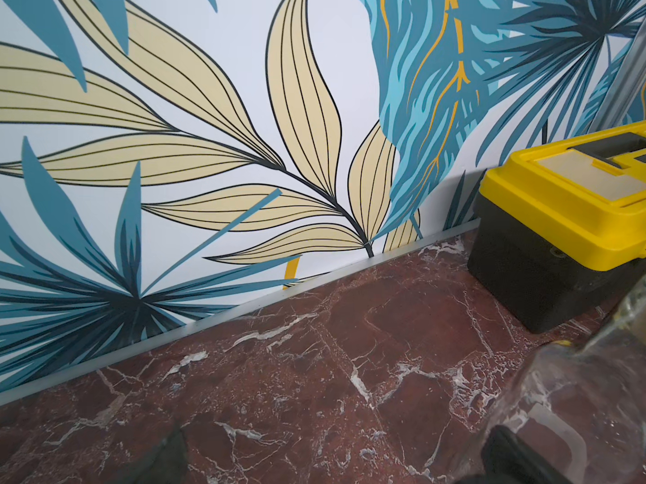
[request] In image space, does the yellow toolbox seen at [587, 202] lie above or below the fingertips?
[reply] Above.
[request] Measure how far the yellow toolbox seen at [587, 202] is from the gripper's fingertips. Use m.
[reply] Around 0.34 m.
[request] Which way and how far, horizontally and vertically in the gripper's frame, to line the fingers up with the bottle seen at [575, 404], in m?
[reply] Right 0.11 m; down 0.03 m.
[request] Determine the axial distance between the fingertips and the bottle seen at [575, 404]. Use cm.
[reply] Around 4 cm.
